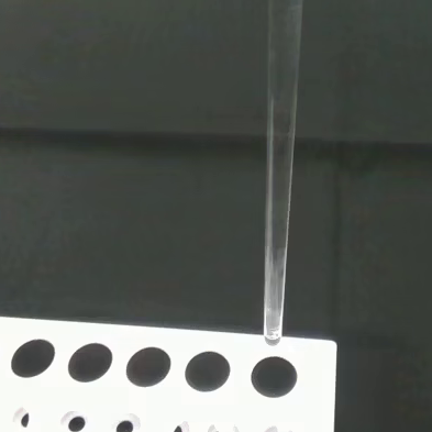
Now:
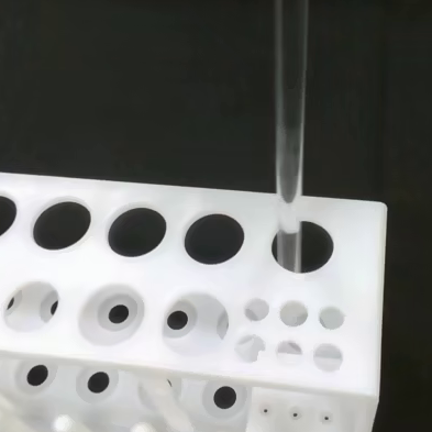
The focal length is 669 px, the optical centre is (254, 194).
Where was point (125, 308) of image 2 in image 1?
[130, 424]
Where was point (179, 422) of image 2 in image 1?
out of view
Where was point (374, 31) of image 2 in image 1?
[330, 182]
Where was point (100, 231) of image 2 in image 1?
[120, 367]
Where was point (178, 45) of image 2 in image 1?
[171, 194]
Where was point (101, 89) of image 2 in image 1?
[107, 233]
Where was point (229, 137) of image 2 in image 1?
[214, 274]
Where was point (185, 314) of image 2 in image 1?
[180, 429]
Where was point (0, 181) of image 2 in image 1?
[41, 327]
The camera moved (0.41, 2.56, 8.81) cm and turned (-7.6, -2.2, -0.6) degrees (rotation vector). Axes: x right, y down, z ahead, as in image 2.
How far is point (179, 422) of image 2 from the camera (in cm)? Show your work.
In image 1: out of view, so can't triangulate
Depth ≈ 27.0 cm
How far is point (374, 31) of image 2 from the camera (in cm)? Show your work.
In image 1: (330, 182)
Lens distortion: small
With the camera's turn undone = (330, 182) rotated by (7.6, 2.2, 0.6) degrees = (358, 93)
Disparity in y = 93 - 31 = 62 px
Pixels from centre = 93 - 194 = -101 px
Depth = (focal length × move down - pixels from centre × move ahead) / disparity = (669 × 2.56 - (-101) × 8.81) / 62 = (1712.64 - (-889.81)) / 62 = 2602.45 / 62 = 42.0 cm
